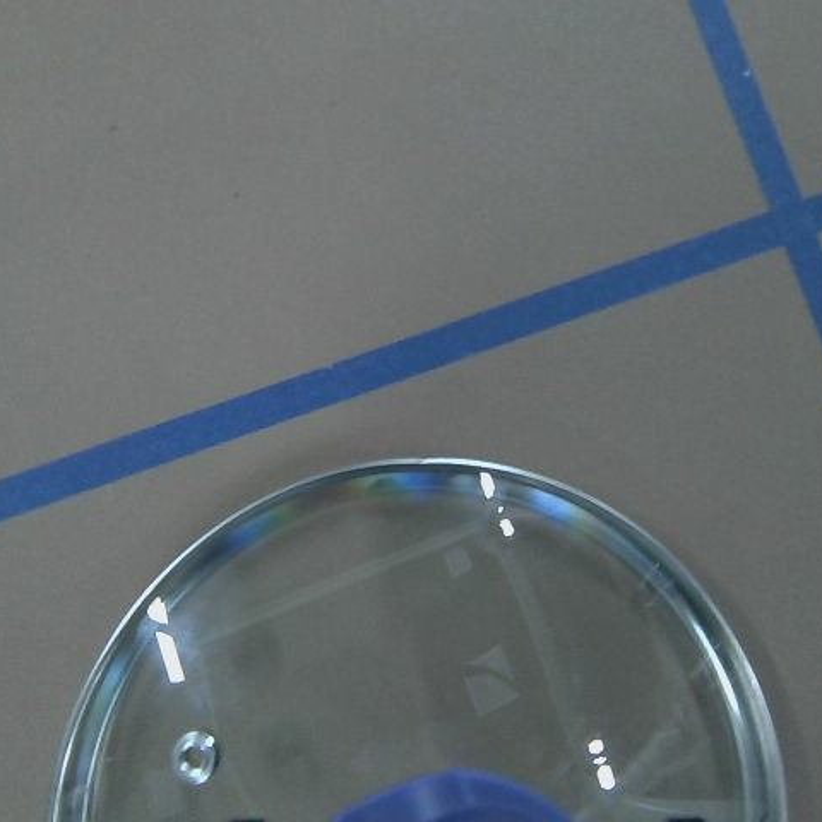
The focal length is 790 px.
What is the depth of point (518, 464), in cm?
20.9
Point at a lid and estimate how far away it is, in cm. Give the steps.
Pixel: (396, 634)
Edge pixels: (110, 640), (735, 640)
Apparent size = 735 - 110 = 625 px
Actual size ≈ 15.9 cm
Depth = focal length * actual size / apparent size = 790 * 15.9 / 625 = 20.1 cm
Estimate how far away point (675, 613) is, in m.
0.20
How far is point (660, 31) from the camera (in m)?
0.22
